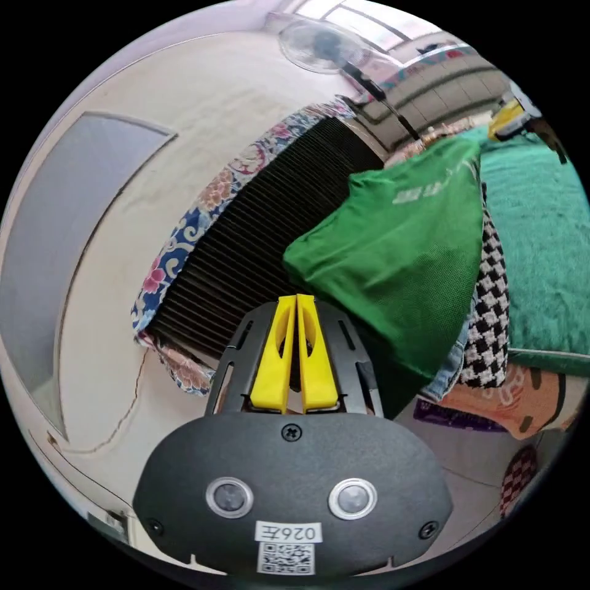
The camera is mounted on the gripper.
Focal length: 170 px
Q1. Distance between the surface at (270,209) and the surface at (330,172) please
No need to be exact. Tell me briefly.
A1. Looks like 16 in.

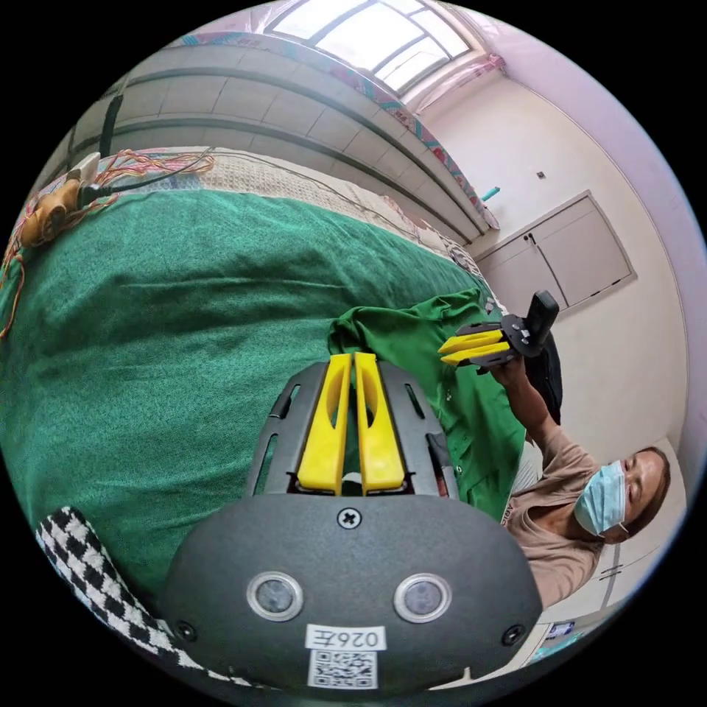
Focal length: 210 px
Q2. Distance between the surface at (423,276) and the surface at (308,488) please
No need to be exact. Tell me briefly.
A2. Looks like 20 in.

